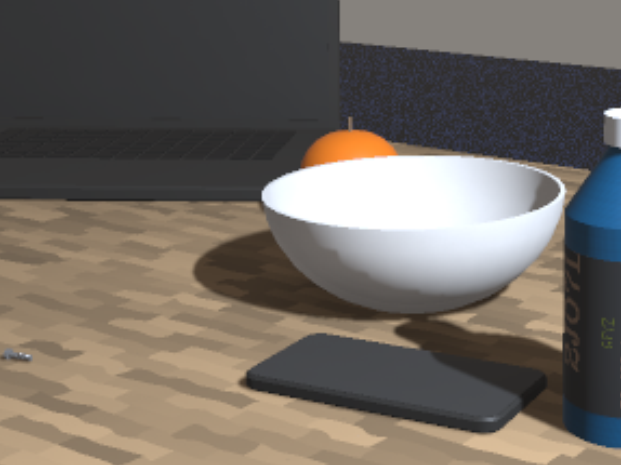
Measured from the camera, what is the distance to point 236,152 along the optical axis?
3.793 ft

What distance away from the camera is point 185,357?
736 mm

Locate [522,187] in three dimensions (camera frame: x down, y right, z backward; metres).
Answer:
(-0.029, 0.135, -0.850)

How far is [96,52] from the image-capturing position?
1.273m

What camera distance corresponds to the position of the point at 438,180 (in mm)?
886

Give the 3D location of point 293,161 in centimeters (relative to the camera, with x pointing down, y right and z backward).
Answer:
(-5.9, -1.3, -112.2)

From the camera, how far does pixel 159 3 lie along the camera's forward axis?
125.5cm

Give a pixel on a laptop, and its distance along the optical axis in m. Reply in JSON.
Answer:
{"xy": [143, 50], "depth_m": 1.265}

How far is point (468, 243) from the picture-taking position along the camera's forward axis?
72.4 cm

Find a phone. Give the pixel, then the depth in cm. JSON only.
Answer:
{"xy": [399, 381], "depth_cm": 66.5}

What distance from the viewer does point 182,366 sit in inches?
28.51

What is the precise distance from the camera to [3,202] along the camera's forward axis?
1075 mm
